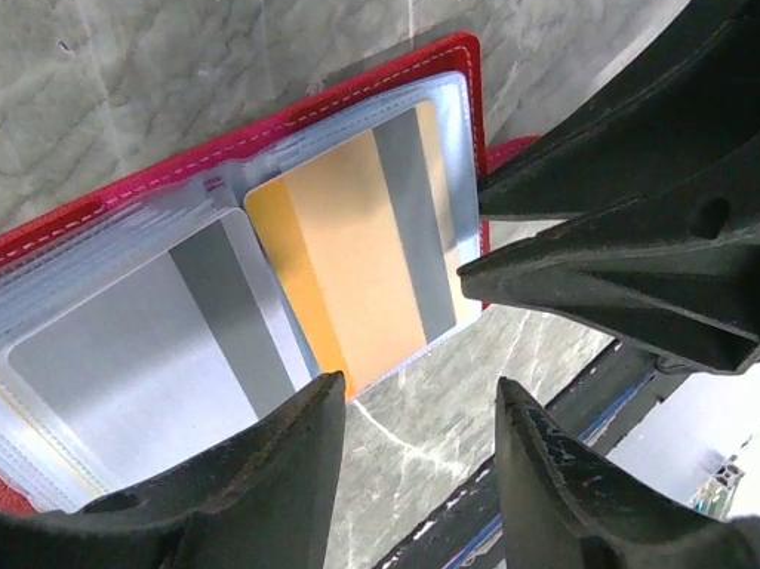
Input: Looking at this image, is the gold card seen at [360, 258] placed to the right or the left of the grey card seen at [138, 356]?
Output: right
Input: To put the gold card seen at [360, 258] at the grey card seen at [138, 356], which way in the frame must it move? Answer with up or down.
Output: down
